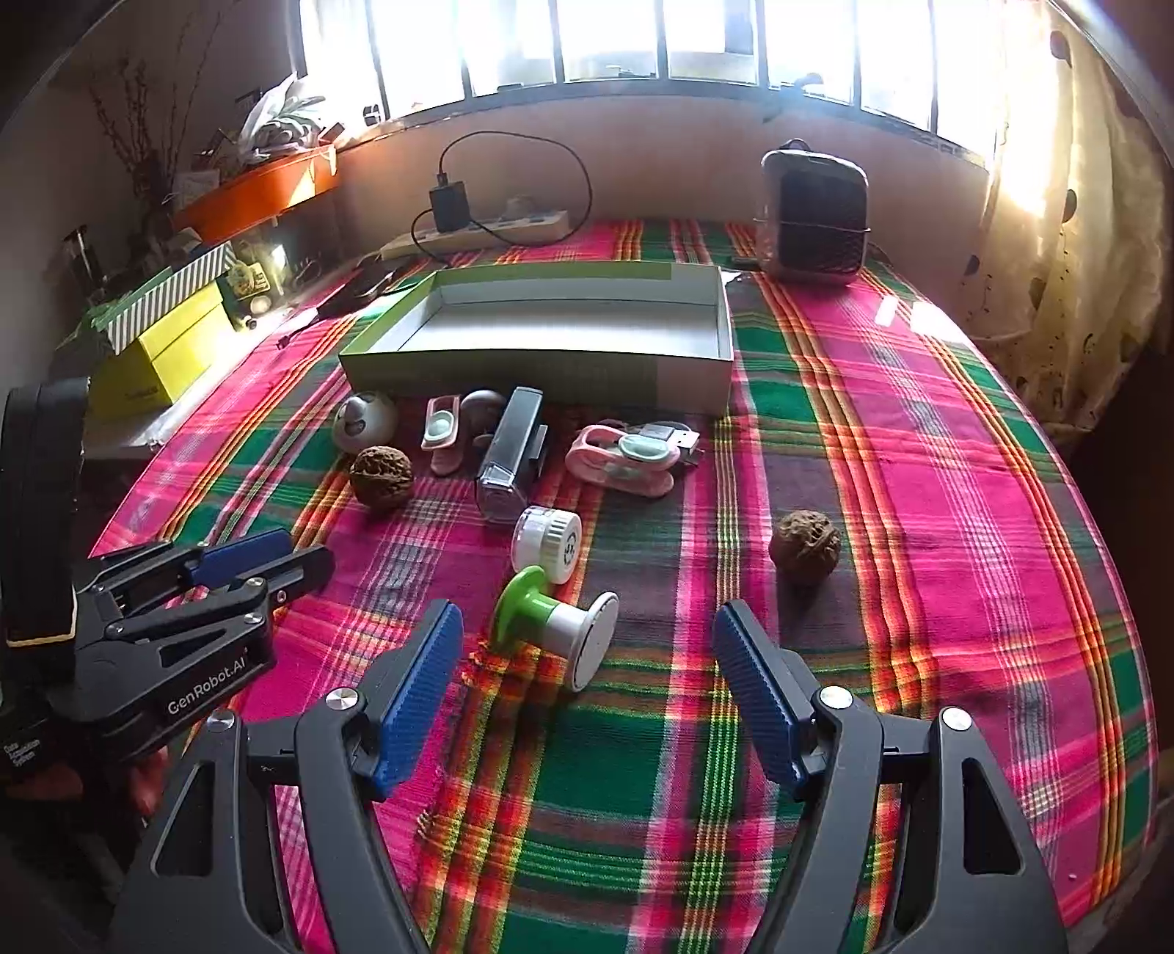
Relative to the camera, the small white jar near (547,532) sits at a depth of 15.7 cm.
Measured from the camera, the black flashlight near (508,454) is 18.8 cm away.
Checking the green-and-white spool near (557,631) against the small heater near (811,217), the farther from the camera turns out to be the small heater.
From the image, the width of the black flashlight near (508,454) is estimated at 2.4 cm.
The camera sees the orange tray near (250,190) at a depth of 36.7 cm.
